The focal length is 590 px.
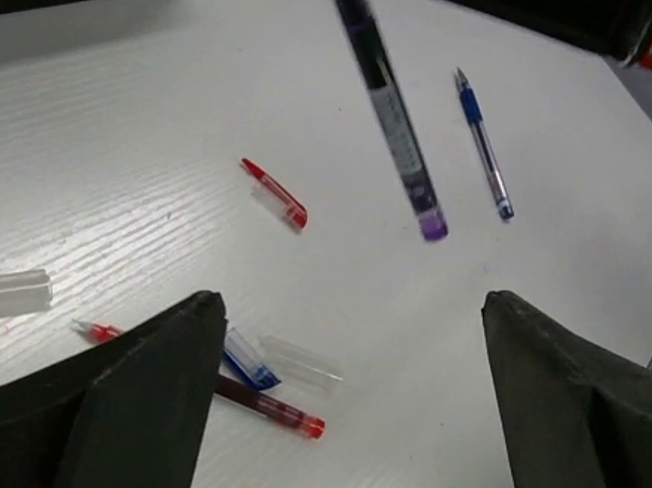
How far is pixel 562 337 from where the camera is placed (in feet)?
0.339

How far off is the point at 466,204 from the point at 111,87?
239mm

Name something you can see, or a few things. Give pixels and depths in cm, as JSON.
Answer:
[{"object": "steeply tilted purple pen", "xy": [393, 117], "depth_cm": 17.1}]

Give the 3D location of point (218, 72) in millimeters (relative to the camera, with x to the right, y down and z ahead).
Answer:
(-64, -103, 357)

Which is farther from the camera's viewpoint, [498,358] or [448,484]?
[448,484]

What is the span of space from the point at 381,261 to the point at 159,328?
0.246 metres

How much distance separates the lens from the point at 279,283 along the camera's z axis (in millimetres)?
314

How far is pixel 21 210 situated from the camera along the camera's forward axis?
0.270 m

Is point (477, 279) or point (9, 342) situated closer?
point (9, 342)

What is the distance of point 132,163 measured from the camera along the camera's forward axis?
1.000 ft

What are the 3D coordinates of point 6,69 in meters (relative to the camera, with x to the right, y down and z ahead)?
(-0.155, -0.085, 0.296)

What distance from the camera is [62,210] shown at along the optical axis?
0.913 feet

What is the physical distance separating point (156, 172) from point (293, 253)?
0.271ft

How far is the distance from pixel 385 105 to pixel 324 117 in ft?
0.718

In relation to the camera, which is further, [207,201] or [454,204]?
[454,204]

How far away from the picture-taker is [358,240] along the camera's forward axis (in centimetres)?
35.2

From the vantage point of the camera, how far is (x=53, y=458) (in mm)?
77

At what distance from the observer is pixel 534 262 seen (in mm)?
419
